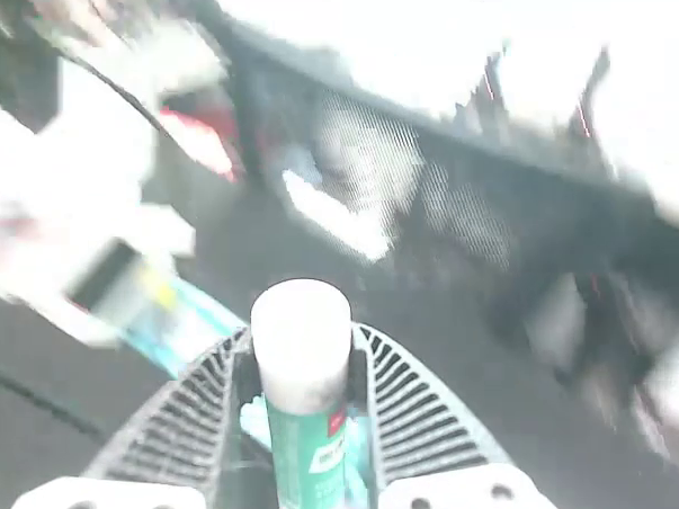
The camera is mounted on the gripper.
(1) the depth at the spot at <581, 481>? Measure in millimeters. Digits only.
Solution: 390
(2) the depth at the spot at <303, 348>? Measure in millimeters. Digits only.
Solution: 109
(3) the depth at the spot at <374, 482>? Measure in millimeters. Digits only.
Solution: 81
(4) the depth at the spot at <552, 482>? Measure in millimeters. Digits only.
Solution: 382
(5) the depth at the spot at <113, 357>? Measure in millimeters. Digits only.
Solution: 381
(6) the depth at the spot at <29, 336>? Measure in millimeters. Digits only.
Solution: 378
